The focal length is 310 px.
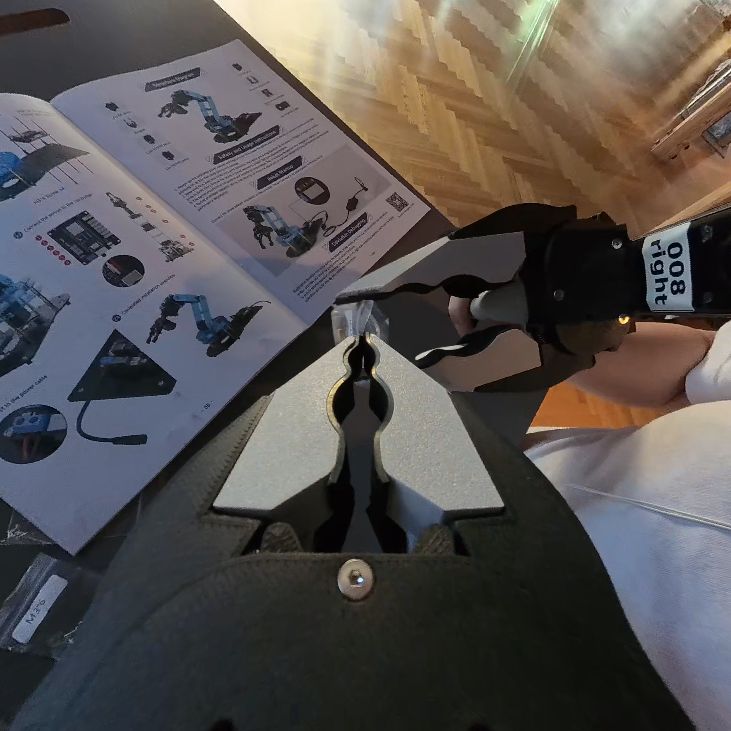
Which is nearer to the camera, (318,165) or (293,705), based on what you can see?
(293,705)

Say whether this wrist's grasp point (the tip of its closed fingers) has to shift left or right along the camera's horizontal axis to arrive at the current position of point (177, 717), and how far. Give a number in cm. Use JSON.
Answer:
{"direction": "left", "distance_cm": 2.3}

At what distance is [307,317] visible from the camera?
265 mm

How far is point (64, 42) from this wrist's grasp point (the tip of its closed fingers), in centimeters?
40.9

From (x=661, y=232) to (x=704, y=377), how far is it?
21.2 cm

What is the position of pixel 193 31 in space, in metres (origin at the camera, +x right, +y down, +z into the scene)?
(-0.184, -0.358, 0.328)

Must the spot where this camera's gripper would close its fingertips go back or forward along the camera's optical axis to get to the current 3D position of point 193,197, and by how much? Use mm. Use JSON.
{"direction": "forward", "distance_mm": 114}

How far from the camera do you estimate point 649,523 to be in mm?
192

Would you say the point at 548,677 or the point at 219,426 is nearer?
the point at 548,677

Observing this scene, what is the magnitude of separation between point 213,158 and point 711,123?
4.493 metres

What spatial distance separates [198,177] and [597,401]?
2.023 m

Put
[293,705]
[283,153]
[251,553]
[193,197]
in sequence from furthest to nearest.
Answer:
1. [283,153]
2. [193,197]
3. [251,553]
4. [293,705]

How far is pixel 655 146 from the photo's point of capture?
3.053 metres

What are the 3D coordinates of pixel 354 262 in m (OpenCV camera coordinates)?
(-0.011, -0.099, 0.297)

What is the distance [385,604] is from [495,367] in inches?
5.48

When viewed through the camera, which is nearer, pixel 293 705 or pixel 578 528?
pixel 293 705

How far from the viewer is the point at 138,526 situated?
0.063m

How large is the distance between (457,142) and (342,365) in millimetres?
2675

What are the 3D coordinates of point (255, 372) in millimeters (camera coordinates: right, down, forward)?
(-81, 5, 226)

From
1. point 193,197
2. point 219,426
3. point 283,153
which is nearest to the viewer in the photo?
point 219,426

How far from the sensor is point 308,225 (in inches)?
11.59

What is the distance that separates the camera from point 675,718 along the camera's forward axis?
40 mm

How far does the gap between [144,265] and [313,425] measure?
8.74 inches

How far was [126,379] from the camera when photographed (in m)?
0.206

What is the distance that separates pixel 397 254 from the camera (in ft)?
1.041

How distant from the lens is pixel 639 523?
0.636 feet

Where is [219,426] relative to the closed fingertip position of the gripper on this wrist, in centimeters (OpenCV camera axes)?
(-10.4, 5.8, 6.7)
